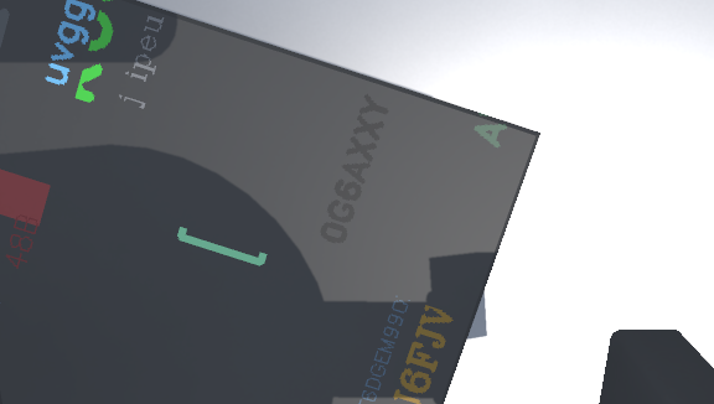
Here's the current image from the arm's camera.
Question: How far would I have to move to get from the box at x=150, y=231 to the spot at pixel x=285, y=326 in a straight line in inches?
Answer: 1

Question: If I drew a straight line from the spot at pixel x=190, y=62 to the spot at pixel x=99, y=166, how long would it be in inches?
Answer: 1

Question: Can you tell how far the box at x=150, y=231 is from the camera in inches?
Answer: 5

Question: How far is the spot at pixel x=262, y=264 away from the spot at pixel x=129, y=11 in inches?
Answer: 2

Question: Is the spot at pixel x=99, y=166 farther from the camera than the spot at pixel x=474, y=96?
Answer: no

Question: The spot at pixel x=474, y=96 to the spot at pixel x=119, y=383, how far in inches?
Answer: 4

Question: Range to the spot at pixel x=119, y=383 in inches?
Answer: 5

